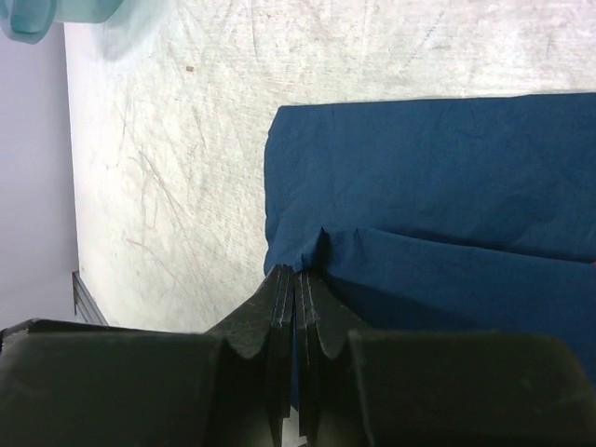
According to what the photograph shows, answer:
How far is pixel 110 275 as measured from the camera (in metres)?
0.478

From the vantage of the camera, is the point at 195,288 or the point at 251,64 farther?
the point at 195,288

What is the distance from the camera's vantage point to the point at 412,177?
0.134 metres

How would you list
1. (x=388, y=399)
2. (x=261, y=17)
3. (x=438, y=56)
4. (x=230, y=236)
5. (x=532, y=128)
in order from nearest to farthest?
(x=388, y=399), (x=532, y=128), (x=438, y=56), (x=261, y=17), (x=230, y=236)

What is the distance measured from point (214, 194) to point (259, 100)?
3.04 inches

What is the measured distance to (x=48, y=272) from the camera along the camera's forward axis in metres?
0.630

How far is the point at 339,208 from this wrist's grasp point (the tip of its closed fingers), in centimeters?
3.5

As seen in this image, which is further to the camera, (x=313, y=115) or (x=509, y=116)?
(x=313, y=115)

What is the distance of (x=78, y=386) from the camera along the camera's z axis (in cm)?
3.0

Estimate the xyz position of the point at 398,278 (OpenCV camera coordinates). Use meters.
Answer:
(0.038, 0.021, 0.138)

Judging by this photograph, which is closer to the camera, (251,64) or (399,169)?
(399,169)

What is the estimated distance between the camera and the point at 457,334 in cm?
3.4

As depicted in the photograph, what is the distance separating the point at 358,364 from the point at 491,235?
9.5 centimetres

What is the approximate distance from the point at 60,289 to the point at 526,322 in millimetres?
739

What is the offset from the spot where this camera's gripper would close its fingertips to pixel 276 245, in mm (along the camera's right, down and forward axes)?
(-8, -7, 45)

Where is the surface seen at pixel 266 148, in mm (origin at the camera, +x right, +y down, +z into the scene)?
(-15, -39, 194)

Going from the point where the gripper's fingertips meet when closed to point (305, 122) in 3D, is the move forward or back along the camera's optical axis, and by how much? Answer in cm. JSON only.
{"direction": "forward", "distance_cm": 2.5}

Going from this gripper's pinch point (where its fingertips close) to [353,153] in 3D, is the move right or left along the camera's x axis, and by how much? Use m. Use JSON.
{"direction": "right", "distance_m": 0.027}

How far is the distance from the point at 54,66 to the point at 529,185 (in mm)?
650

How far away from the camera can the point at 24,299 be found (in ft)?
2.029

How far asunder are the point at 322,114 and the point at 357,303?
0.085 meters

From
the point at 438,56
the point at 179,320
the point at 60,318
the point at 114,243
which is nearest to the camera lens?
the point at 438,56

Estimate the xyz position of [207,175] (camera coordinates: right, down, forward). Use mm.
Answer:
(-62, -33, 256)

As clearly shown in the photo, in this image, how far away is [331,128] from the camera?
0.162m

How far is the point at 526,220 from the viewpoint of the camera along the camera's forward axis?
108 millimetres

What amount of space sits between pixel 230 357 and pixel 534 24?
122mm

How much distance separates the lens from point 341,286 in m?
0.155
